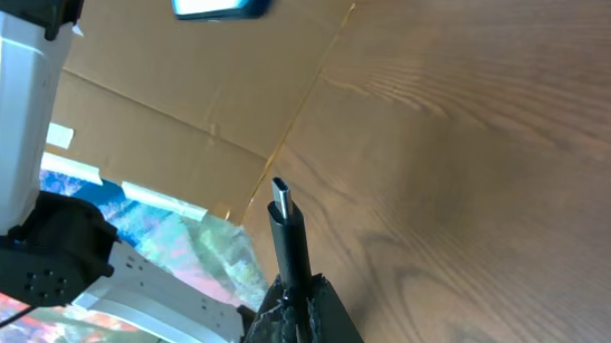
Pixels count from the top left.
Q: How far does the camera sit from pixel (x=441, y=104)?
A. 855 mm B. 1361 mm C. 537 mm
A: C
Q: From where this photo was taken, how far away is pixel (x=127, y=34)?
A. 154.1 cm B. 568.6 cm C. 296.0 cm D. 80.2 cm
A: D
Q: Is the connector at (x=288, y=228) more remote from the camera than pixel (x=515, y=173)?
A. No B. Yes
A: A
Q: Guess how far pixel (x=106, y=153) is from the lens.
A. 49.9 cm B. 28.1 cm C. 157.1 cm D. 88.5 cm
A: D
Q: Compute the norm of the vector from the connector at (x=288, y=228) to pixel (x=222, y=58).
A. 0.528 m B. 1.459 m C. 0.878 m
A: C
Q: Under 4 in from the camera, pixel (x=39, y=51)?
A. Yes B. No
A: B
